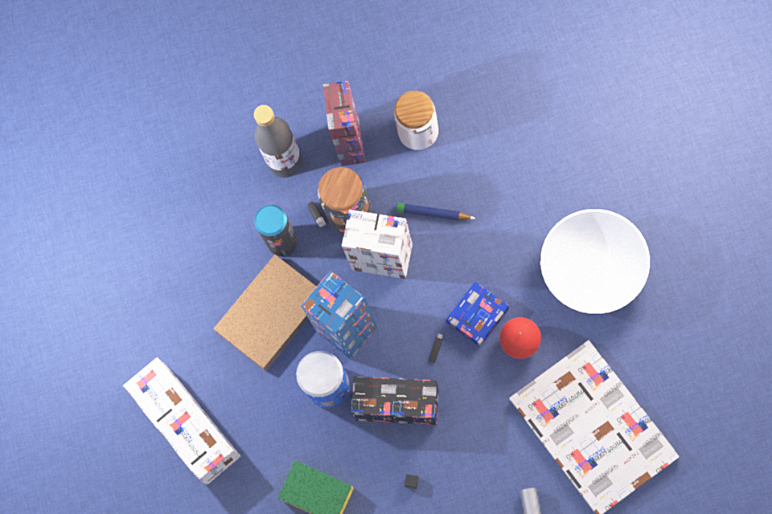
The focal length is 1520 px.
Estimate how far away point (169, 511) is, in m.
2.466
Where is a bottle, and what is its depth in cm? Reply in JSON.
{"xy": [277, 143], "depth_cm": 245.3}
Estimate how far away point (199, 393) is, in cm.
251.3
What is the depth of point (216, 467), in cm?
242.6
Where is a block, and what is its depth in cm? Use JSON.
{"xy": [411, 481], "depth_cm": 242.6}
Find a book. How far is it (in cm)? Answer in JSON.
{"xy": [593, 428], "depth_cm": 242.8}
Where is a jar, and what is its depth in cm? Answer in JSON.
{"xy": [416, 120], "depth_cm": 248.3}
